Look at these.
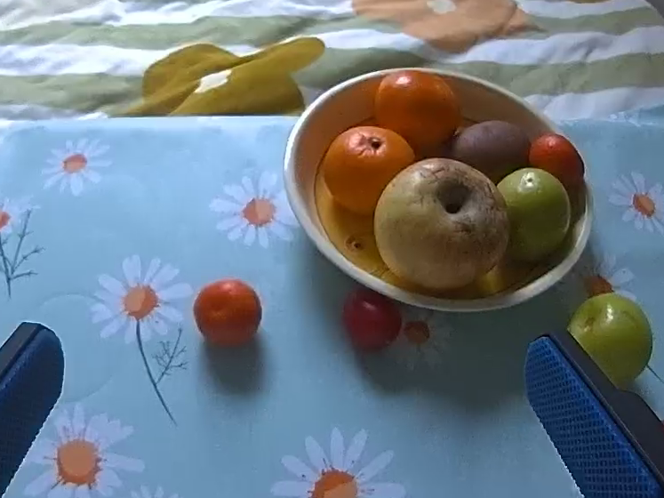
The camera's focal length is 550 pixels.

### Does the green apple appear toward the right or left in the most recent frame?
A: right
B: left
A

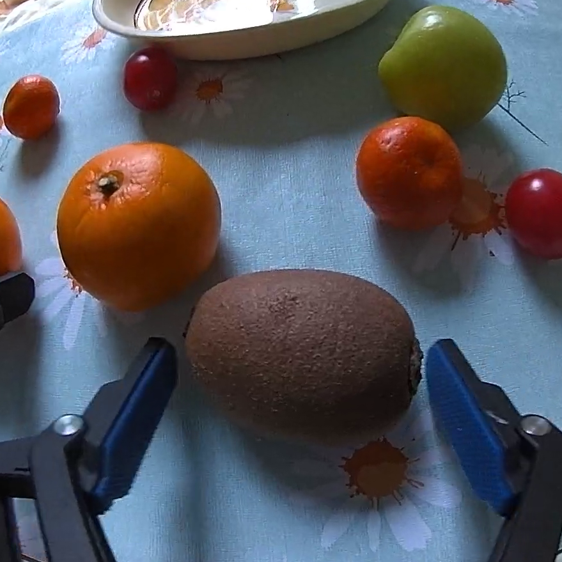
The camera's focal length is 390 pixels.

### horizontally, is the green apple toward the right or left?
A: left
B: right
B

